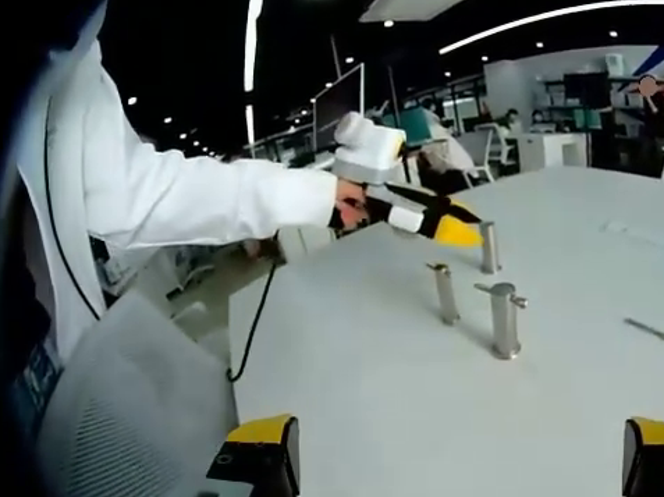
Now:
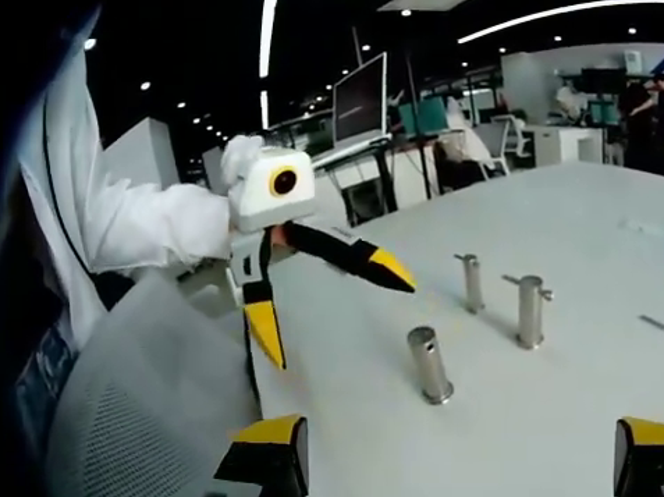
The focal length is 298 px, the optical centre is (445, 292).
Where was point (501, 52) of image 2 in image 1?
[484, 60]
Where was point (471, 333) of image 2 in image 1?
[446, 344]
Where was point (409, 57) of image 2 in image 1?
[391, 68]
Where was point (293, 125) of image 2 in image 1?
[278, 140]
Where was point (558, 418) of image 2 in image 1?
[537, 429]
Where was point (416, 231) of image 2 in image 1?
[391, 242]
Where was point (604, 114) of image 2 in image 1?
[587, 119]
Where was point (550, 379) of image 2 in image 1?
[528, 389]
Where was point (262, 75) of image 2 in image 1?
[247, 89]
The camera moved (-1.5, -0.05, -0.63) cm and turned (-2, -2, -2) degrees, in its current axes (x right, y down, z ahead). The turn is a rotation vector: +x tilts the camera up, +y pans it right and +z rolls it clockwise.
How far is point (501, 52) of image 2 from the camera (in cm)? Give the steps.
In image 1: (484, 60)
Lens distortion: too large to triangulate
Depth: about 450.8 cm
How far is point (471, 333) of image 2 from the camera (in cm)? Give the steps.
In image 1: (446, 344)
Lens distortion: small
Corrected for the turn = (446, 344) rotated by (2, 2, 2) degrees = (455, 334)
Shift in x = 455 - 471 = -16 px
Pixels from centre = 455 - 445 = 10 px
Depth = (focal length * move right - pixels from centre * move ahead) / shift = (298 * (-1.5) - 10 * (-0.63)) / (-16) = (-447 - (-6.3)) / (-16) = -440.7 / (-16) = 27.5 cm
